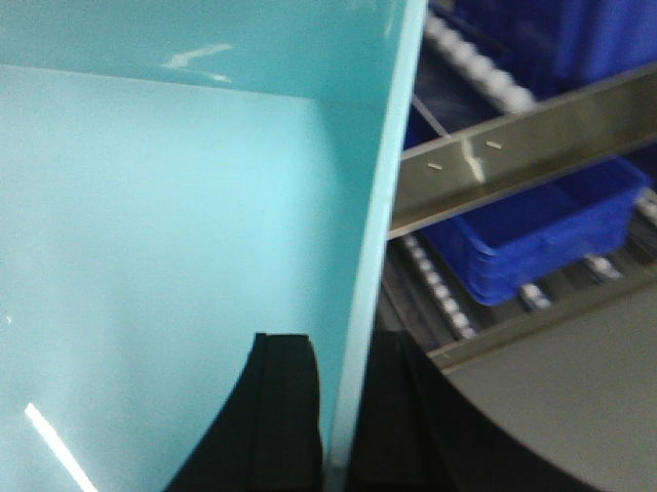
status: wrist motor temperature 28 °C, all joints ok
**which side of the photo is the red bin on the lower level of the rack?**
the bin on the lower level of the rack is on the right side, but it's blue, not red.

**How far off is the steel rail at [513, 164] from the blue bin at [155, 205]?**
13.3 inches

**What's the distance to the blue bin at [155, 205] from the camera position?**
8.3 inches

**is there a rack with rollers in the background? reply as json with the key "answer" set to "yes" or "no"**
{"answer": "yes"}

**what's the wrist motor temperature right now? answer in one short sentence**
the wrist motor is at 28 °c.

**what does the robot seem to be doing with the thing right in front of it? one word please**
grasping

